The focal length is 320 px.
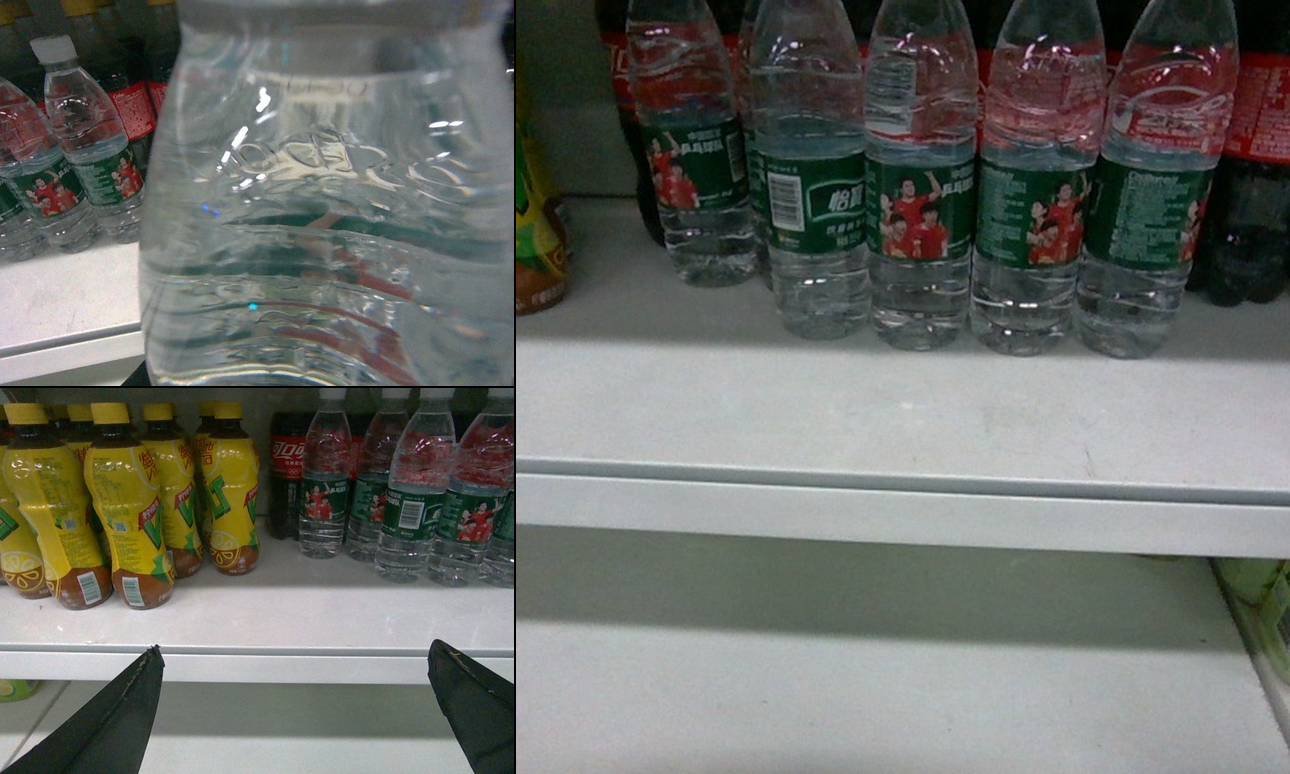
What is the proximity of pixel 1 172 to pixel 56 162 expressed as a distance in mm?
45

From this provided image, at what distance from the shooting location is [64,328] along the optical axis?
31.2 cm

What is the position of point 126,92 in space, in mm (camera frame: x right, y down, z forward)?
(-153, -123, 358)

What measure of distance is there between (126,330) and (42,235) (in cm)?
17.2

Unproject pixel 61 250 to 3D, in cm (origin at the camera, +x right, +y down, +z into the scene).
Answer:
(-24.1, 6.0, 38.3)

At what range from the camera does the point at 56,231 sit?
35.5 centimetres

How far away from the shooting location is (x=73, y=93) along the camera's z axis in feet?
0.976

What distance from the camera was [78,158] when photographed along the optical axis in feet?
1.026

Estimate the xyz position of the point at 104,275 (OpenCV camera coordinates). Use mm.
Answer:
(-178, 83, 360)

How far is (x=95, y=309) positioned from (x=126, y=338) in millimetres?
51

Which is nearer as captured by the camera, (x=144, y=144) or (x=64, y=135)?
(x=64, y=135)

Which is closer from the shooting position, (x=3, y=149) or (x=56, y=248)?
(x=3, y=149)

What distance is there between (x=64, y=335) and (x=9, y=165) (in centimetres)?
16.9

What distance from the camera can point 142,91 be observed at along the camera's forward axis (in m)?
0.370

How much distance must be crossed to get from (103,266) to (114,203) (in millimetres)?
80

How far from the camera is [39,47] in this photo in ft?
0.941

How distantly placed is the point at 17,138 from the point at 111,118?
8.4cm

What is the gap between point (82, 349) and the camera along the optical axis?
30.1 cm

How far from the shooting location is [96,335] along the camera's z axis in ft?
1.001

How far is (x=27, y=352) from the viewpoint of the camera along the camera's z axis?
298mm
